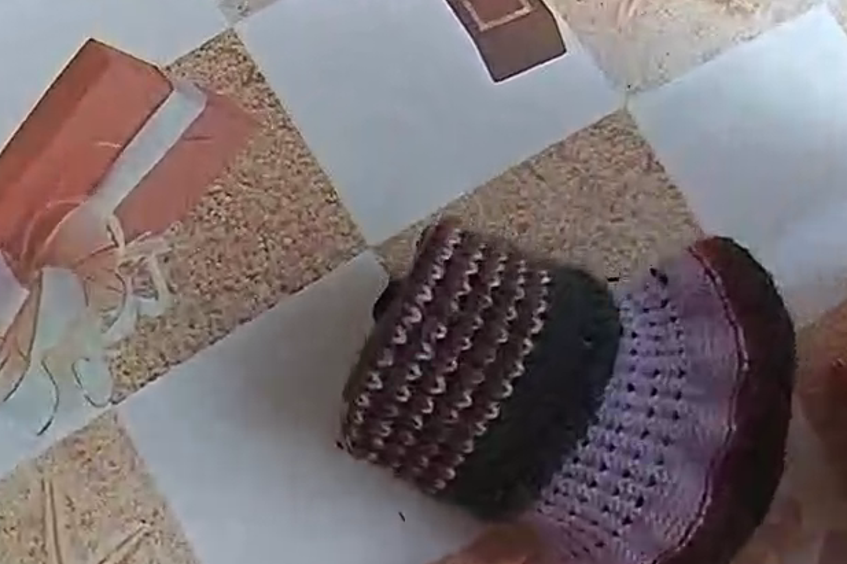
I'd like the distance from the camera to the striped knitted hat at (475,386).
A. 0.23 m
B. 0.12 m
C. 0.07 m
B
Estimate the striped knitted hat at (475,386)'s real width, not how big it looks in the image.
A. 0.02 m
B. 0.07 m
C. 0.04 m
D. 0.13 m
C
